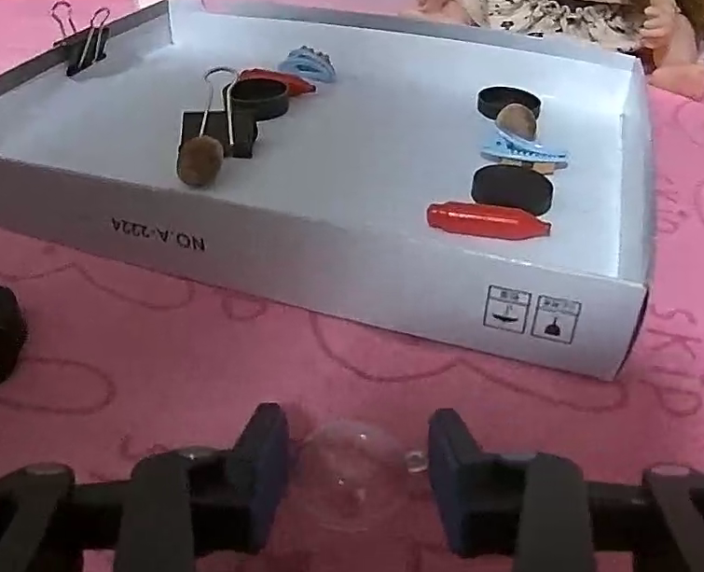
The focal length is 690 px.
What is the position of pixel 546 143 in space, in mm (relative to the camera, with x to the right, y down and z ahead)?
(94, -68, 321)

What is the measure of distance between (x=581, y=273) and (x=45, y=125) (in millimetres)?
278

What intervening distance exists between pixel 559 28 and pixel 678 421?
35.9 centimetres

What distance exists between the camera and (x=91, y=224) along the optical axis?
233 millimetres

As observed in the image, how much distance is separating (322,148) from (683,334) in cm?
17.5

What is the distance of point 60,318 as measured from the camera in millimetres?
216

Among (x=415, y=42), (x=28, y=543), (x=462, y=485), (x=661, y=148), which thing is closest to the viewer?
(x=28, y=543)

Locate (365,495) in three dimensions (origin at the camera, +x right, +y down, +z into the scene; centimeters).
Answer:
(0.3, 5.0, 16.1)

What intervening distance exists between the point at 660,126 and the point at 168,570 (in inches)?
14.31

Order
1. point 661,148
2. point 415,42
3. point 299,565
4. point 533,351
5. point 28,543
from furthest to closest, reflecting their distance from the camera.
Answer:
point 415,42, point 661,148, point 533,351, point 299,565, point 28,543

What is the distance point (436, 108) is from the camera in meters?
0.35

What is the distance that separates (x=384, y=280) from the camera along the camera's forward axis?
20.1cm

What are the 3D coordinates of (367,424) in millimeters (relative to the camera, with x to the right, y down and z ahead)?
(4, 37, 182)

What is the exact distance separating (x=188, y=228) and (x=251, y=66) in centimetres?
20.3

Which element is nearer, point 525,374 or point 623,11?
point 525,374

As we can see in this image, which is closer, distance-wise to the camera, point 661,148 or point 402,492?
point 402,492

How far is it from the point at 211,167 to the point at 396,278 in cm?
11.3

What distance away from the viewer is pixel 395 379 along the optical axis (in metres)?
0.20

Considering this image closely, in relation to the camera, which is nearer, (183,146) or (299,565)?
(299,565)

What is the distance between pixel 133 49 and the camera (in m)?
0.40

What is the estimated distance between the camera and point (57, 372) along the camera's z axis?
196 millimetres

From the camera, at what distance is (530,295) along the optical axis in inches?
7.32

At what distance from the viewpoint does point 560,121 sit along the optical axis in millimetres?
341
